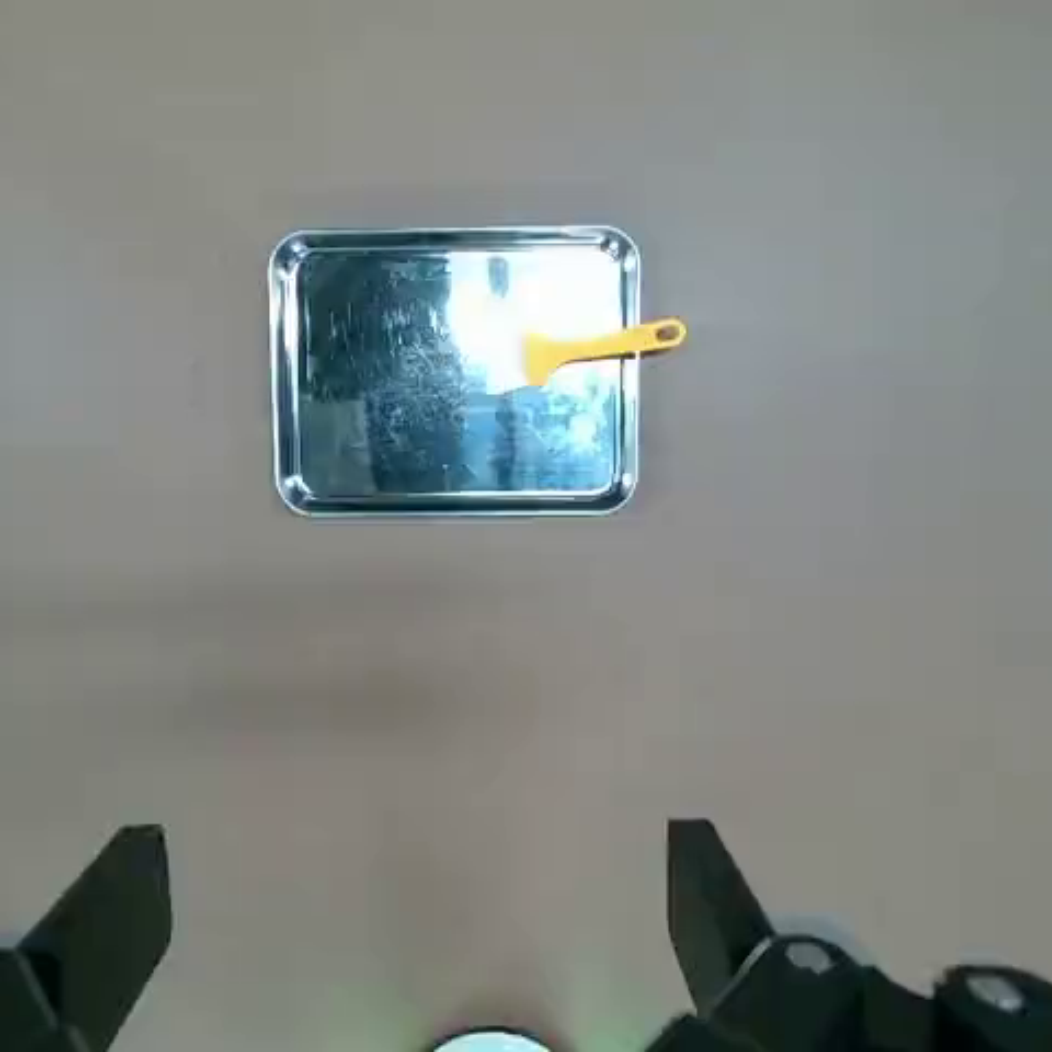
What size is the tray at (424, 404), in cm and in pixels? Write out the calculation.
True span ≈ 26.8 cm
Edge pixels: (272, 370), (636, 370)
Span in pixels = 636 − 272 = 364 px
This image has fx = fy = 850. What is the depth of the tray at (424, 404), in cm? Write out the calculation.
Distance = focal length × true span / span in pixels = 850 × 26.8 / 364 = 62.6 cm
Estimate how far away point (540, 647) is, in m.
0.656
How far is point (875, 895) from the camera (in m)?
0.670
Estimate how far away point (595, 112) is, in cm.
60.6
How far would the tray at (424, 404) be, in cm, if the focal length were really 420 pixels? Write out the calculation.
Distance = focal length × true span / span in pixels = 420 × 26.8 / 364 = 30.9 cm
